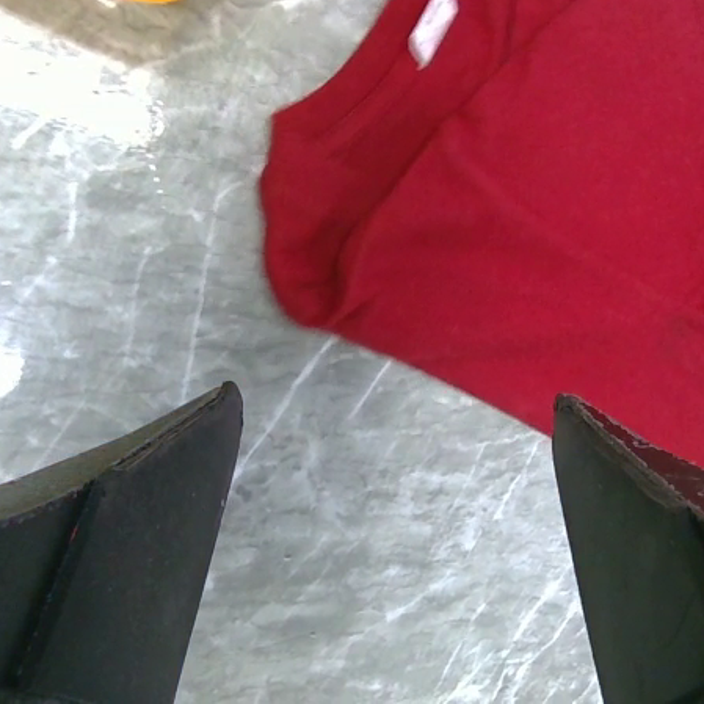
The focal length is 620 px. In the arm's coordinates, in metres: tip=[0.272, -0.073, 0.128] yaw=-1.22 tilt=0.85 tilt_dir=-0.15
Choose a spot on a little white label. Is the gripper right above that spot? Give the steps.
Little white label: pixel (441, 10)
Where the gripper would land: (268, 333)
Offset right in the image ≈ 0.075 m
Offset up in the image ≈ 0.134 m
Image right, in the arm's axes = (cos(yaw), sin(yaw)) = (cos(-1.22), sin(-1.22)) = (0.344, -0.939)
Image up, in the arm's axes = (-sin(yaw), cos(yaw)) = (0.939, 0.344)
Move = offset right · image right + offset up · image up = 0.075 · (0.344, -0.939) + 0.134 · (0.939, 0.344) = (0.152, -0.024) m
Target = tip + move = (0.272, -0.073) + (0.152, -0.024) = (0.424, -0.097) m
Distance to move = √(0.152² + (-0.024)²) = 0.154 m
Lined up (within 0.02 m)? 0.154 ≥ 0.02, so no
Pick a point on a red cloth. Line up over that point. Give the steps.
Red cloth: pixel (615, 206)
Where the gripper would land: (268, 333)
Offset right in the image ≈ 0.176 m
Offset up in the image ≈ 0.056 m
Image right, in the arm's axes = (cos(yaw), sin(yaw)) = (cos(-1.22), sin(-1.22)) = (0.344, -0.939)
Image up, in the arm's axes = (-sin(yaw), cos(yaw)) = (0.939, 0.344)
Move = offset right · image right + offset up · image up = 0.176 · (0.344, -0.939) + 0.056 · (0.939, 0.344) = (0.113, -0.146) m
Target = tip + move = (0.272, -0.073) + (0.113, -0.146) = (0.385, -0.219) m
Distance to move = √(0.113² + (-0.146)²) = 0.185 m
Lined up before moving (within 0.02 m)? 0.185 ≥ 0.02, so no
